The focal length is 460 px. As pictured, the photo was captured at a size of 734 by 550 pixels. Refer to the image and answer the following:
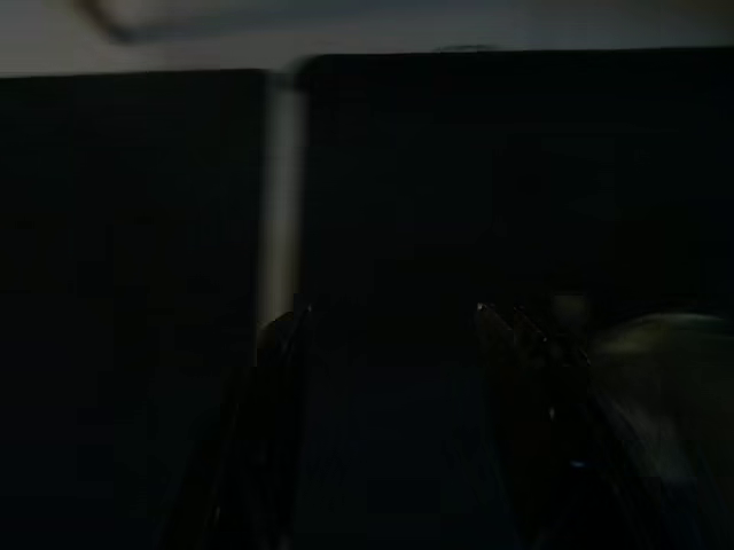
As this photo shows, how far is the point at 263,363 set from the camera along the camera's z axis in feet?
0.26

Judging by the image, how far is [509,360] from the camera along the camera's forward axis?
0.09 metres

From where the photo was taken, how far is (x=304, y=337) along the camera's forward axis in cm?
10.1

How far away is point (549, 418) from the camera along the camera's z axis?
2.82 inches

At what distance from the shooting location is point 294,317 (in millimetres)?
98

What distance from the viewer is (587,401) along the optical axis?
0.229 feet

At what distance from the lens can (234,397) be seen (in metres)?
0.07

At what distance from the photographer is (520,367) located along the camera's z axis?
82 millimetres
